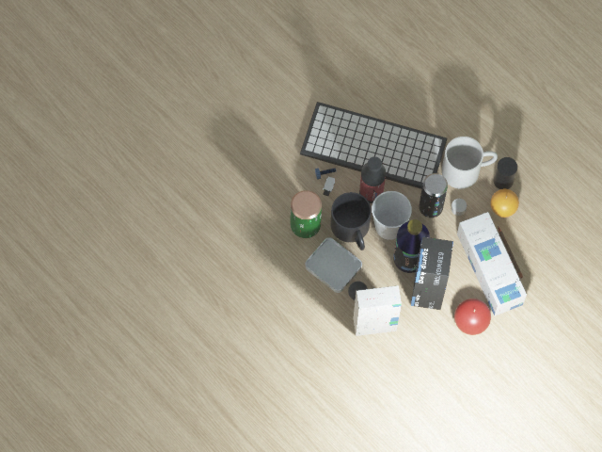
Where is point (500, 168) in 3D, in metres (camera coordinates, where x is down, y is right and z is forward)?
(-0.125, 0.431, 4.110)

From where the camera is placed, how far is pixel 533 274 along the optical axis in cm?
410.9

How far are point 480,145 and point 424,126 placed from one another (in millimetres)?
171

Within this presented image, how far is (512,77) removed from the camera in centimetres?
427.7

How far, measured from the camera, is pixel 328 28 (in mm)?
4317

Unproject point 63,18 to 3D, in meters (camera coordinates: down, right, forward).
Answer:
(-0.471, -0.539, 4.320)

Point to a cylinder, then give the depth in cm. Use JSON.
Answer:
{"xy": [505, 173], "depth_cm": 410.6}

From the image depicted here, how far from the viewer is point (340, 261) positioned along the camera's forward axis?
411.3cm

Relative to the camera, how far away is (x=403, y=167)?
13.707 feet

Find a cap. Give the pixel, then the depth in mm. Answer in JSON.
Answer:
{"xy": [459, 206], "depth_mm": 4141}

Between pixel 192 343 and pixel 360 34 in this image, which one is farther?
pixel 360 34

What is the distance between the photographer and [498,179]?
414.1cm

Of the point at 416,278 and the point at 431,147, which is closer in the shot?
the point at 416,278

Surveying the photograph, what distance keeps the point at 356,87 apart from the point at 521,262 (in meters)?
0.545

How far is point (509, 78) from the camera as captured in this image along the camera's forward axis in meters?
4.276

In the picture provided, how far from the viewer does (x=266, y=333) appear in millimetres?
4055

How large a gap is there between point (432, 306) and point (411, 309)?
0.046m

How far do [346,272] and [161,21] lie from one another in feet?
2.406
